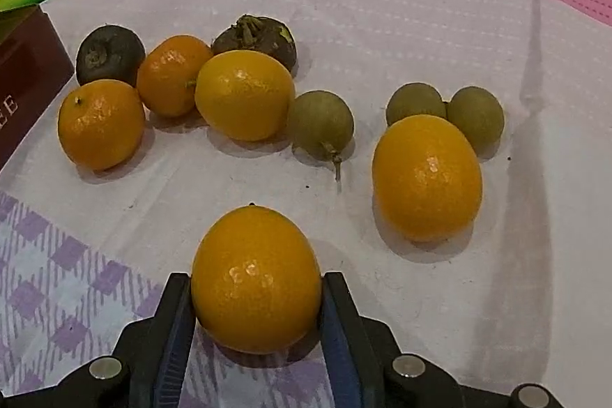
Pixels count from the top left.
1. Do you know how wide the orange at (256, 270) is, in inches?
1.3
2. What's the camera's distance to the orange at (256, 270), in inches?
3.9
